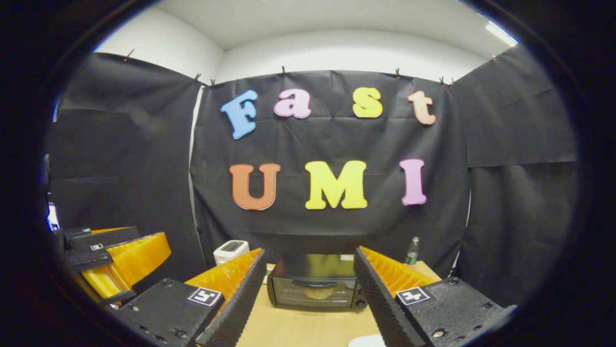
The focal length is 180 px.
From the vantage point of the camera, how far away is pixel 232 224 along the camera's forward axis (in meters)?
0.98

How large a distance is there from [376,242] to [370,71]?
4.403 feet

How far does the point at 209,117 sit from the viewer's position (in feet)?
3.35

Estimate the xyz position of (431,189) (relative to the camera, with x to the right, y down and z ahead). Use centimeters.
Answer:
(76.5, 10.4, 91.0)

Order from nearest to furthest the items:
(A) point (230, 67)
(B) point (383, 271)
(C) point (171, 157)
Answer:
(B) point (383, 271)
(C) point (171, 157)
(A) point (230, 67)

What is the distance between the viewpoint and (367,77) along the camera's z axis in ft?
3.38

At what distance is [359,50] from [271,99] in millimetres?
977

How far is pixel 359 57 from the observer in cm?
114.7

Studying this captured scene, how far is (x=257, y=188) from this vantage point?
101.8cm

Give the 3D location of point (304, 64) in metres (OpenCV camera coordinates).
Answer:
(-0.024, -1.000, 1.203)

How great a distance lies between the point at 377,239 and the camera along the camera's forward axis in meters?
0.93

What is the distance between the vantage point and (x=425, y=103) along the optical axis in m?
0.96

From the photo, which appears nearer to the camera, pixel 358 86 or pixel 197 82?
pixel 197 82

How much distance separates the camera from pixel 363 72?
1031mm

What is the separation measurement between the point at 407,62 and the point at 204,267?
7.789 ft

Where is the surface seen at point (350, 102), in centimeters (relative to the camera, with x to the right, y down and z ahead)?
(26.8, -51.7, 103.7)

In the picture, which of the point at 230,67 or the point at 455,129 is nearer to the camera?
the point at 455,129

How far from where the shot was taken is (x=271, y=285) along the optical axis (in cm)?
45.7

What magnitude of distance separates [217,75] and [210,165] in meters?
1.16

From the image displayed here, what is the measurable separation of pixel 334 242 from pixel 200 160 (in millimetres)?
1001

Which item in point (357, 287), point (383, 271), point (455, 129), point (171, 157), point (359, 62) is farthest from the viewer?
point (359, 62)

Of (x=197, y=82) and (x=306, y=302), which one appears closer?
(x=306, y=302)

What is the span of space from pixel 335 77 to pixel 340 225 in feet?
3.52
